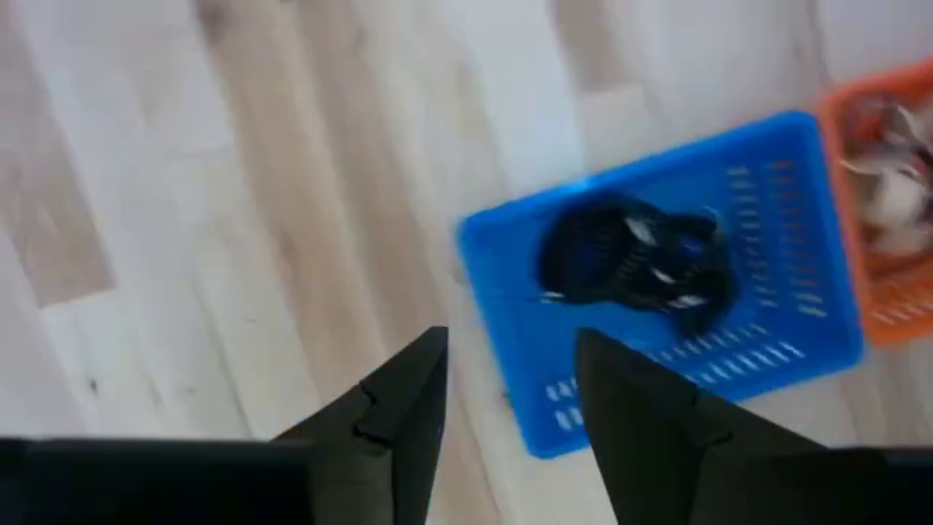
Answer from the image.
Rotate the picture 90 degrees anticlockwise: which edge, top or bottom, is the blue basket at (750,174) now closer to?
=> top
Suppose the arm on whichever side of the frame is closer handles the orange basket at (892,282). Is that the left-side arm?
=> no
